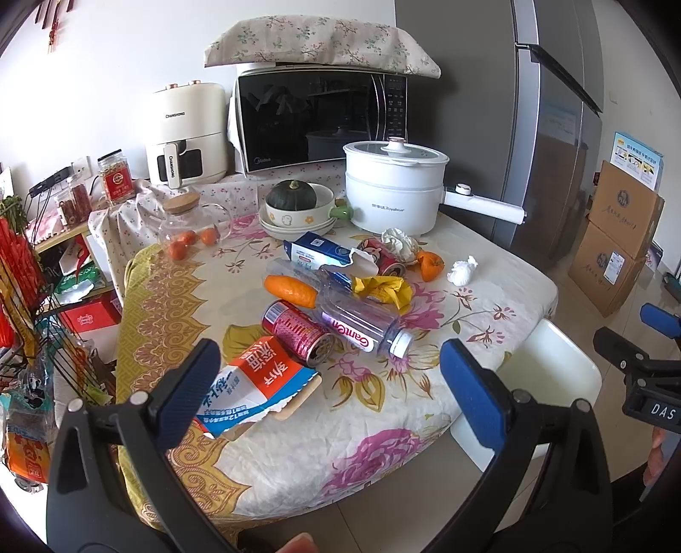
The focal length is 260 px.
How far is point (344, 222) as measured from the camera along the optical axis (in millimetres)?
613

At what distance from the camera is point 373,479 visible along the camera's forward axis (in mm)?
227

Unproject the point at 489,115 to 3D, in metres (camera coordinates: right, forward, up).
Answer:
(0.433, 0.521, 0.410)

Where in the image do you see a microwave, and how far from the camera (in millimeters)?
(319, 115), 560 millimeters

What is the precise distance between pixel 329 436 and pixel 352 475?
52 mm

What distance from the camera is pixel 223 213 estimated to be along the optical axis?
630 mm

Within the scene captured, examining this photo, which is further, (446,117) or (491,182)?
(446,117)

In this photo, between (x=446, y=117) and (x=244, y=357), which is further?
(x=446, y=117)

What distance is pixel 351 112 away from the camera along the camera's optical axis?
0.58m

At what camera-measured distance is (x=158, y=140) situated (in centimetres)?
51.0

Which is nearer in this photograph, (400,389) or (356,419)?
(356,419)

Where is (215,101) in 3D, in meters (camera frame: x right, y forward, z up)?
(-0.295, 0.533, 0.433)

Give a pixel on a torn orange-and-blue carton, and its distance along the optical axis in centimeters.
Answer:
(256,383), 24.7 centimeters

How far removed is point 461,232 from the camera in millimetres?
571

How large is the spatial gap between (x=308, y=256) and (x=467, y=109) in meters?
0.65

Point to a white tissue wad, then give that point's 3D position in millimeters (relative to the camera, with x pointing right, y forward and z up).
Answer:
(462, 272), at (224, 400, -9)

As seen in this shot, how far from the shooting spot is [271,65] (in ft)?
1.43

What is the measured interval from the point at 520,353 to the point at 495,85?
0.67 metres

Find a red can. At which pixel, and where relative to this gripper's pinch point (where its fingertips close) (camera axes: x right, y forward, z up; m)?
(298,332), offset (-0.034, 0.159, -0.039)

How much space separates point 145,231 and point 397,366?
0.66 meters

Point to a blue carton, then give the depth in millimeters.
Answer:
[319, 251], 365 millimeters

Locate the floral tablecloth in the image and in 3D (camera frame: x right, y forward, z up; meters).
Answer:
(383, 409), at (0.060, 0.252, -0.155)

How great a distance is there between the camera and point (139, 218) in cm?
53.8
